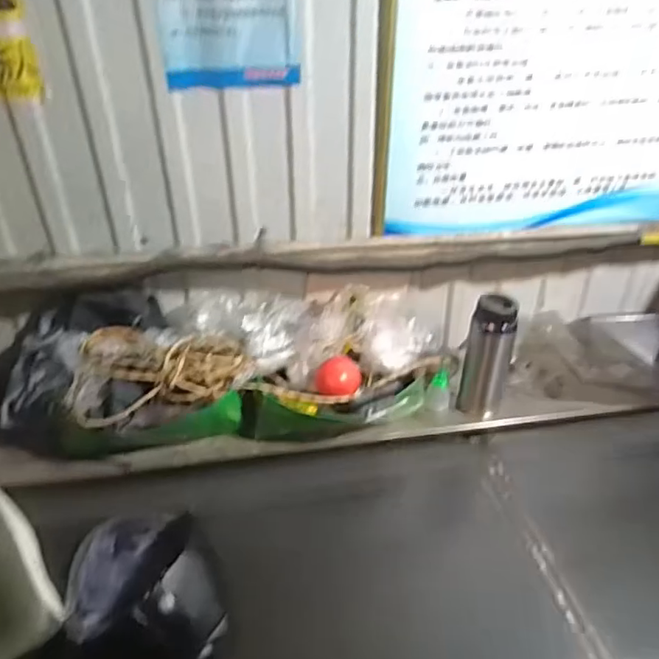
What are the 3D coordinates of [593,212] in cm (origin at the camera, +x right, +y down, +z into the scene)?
(48.8, -21.6, 106.7)

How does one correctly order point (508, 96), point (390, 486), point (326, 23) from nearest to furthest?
point (326, 23), point (508, 96), point (390, 486)

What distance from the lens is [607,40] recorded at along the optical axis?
2.896 feet

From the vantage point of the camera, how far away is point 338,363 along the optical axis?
0.993 metres

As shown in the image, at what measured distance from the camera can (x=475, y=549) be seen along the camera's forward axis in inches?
36.84

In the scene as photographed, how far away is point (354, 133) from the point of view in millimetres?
923

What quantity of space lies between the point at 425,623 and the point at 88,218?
845 mm

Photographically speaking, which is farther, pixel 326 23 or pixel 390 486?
pixel 390 486

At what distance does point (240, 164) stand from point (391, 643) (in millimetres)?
806

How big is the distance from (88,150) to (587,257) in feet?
3.053

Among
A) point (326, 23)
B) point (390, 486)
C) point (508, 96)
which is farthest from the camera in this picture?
point (390, 486)

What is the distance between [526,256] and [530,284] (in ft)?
0.323

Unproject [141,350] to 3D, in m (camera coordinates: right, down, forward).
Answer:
(-0.310, 0.035, 0.948)

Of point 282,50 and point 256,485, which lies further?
point 256,485

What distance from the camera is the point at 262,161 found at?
0.927m

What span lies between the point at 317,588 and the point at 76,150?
0.812m

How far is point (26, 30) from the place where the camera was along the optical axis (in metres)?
0.763

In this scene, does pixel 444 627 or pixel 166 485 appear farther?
pixel 166 485

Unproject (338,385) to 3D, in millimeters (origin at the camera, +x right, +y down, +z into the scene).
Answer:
(16, 95, 974)

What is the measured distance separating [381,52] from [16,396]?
803mm

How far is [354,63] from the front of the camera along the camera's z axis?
0.859 meters

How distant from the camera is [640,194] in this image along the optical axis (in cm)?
105.6

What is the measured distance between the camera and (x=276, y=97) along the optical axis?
2.859 feet
